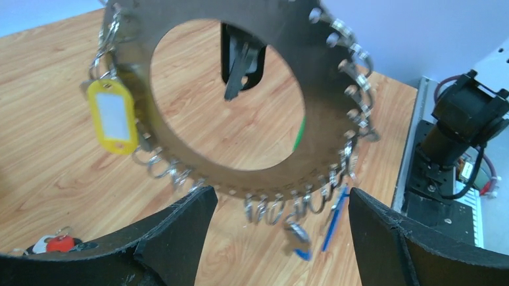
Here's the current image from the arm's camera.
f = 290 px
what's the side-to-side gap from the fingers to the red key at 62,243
Left 21.5cm
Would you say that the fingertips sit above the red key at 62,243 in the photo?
Yes
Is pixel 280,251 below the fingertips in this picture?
Yes
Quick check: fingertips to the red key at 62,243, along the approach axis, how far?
2.9cm
